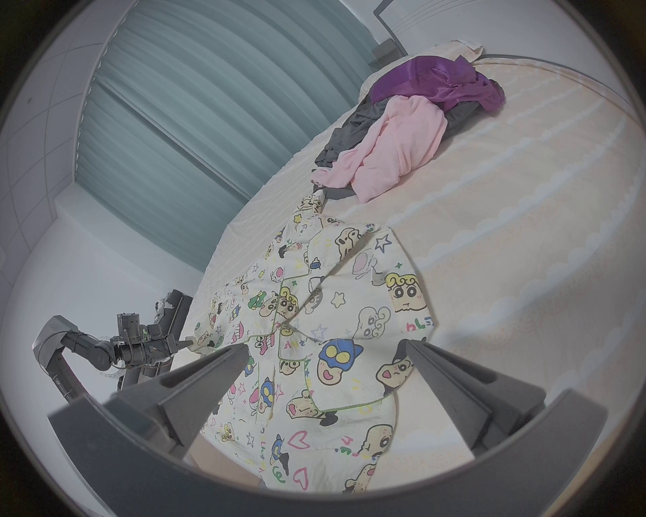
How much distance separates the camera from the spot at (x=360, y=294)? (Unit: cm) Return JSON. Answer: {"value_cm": 19.6}
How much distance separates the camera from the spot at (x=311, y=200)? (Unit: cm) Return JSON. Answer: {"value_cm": 39.4}
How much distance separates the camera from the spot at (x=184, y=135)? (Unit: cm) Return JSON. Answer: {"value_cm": 107.7}
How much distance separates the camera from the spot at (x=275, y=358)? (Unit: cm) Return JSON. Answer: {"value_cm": 22.9}
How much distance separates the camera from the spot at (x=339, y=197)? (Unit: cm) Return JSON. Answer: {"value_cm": 34.8}
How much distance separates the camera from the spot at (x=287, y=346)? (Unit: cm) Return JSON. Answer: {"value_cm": 21.0}
